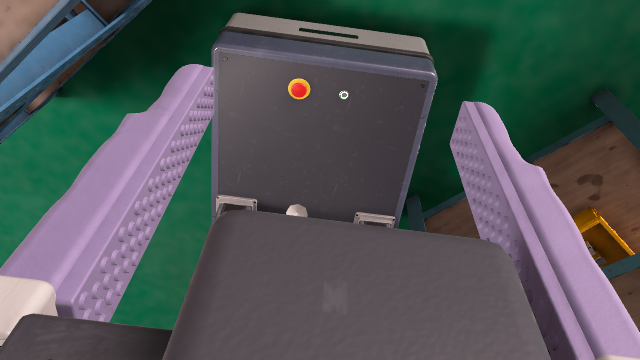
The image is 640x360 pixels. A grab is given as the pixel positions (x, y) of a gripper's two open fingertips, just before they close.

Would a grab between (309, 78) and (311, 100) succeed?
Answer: No

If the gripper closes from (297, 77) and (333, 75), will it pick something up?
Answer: No

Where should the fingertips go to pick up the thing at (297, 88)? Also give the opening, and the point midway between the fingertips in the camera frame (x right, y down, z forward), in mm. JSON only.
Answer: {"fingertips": [[282, 88], [315, 91]], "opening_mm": 70, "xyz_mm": [-45, -194, 1071]}

